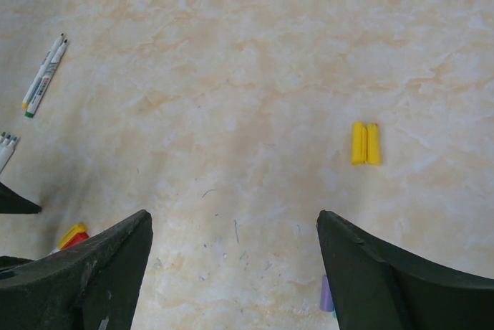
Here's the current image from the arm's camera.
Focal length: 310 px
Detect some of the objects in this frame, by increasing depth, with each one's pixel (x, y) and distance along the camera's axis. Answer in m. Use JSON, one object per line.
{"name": "yellow marker", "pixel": [374, 156], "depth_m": 0.294}
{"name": "yellow marker", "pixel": [359, 137], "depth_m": 0.300}
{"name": "white marker", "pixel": [49, 72], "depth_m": 0.474}

